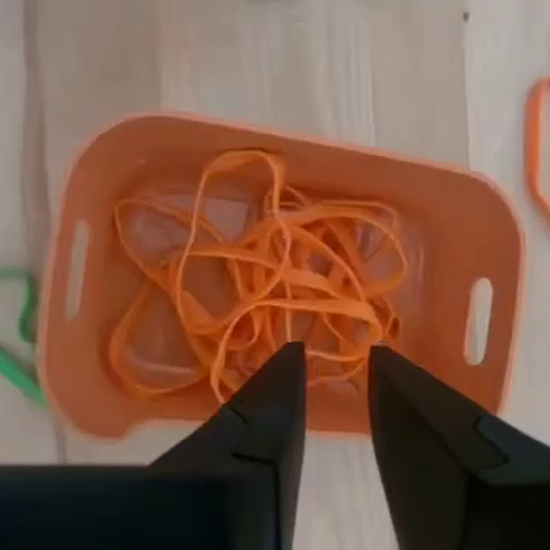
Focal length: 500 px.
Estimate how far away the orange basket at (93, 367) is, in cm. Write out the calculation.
Physical span ≈ 15.6 cm
Edges: (51, 265), (513, 323)
Apparent span = √((513 - 51)² + (323 - 265)²) = 466 px
Depth = focal length × physical span / apparent span = 500 × 15.6 / 466 = 16.7 cm
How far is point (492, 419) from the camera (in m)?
0.071
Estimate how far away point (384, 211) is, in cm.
21.4
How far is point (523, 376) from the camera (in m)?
0.242
